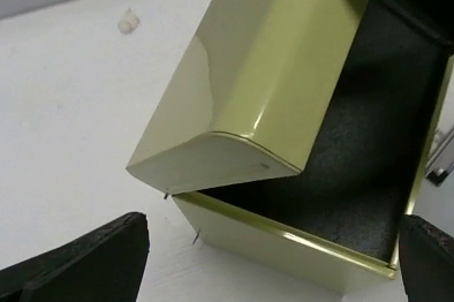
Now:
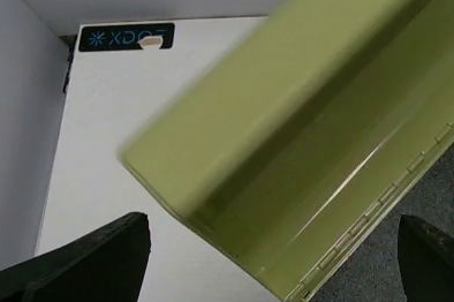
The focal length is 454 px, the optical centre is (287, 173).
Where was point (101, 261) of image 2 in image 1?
on the gripper
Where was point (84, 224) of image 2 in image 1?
out of view
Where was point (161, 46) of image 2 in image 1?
out of view
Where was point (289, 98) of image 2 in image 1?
moved
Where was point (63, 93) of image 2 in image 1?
out of view
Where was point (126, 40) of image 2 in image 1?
out of view
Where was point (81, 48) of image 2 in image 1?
out of view
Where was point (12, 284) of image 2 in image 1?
on the gripper
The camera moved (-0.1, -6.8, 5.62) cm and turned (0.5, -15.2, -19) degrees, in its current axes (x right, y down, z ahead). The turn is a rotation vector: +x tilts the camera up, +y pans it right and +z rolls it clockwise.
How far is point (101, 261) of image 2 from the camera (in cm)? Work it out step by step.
Match in image 1: it moves with the camera, so can't triangulate
Depth ≈ 11.2 cm
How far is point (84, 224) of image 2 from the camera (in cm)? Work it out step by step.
Match in image 1: out of view, so can't triangulate
Depth ≈ 44.6 cm
